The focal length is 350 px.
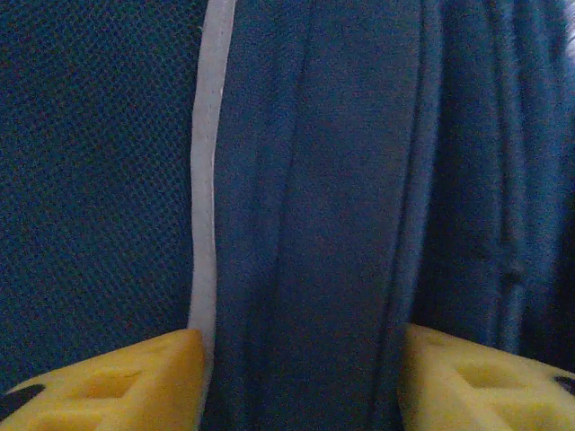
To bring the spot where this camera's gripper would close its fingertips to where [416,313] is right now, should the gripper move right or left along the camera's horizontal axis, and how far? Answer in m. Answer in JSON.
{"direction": "right", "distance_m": 0.029}

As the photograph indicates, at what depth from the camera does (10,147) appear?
90 mm

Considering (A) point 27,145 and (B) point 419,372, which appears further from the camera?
(A) point 27,145

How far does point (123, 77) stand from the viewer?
89 millimetres

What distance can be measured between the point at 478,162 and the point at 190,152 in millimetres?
69

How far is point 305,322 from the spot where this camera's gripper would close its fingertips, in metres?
0.015

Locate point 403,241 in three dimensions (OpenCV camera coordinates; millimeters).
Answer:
(25, 6, 78)

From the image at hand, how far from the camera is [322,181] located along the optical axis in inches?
3.25

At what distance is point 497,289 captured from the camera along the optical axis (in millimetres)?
78

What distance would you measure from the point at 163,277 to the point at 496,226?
8.0 cm

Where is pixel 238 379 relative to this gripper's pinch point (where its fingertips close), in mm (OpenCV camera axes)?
(-14, 4, -12)

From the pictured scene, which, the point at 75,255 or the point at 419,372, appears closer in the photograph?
the point at 419,372

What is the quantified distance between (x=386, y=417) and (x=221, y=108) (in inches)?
3.19

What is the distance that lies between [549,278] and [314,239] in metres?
0.058

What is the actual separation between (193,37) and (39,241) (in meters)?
0.066

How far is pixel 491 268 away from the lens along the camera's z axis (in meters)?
0.079

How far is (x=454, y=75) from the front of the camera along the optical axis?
0.271 ft

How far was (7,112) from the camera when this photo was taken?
0.297 ft

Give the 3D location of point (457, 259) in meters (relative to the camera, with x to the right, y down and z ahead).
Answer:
(0.040, 0.010, 0.083)

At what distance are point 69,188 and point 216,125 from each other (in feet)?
0.138

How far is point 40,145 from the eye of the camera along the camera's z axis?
89 mm

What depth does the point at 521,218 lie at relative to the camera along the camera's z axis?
0.259 feet

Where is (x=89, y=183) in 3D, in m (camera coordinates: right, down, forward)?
(-0.052, -0.008, 0.089)
